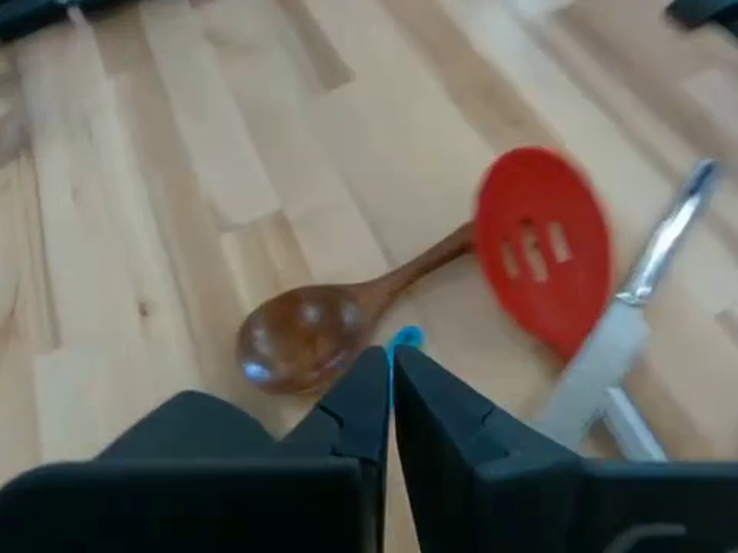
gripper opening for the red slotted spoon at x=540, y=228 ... 6.8 cm.
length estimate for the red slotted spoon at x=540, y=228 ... 9.8 cm.
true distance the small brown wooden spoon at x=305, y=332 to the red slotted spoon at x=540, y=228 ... 13.4 cm.
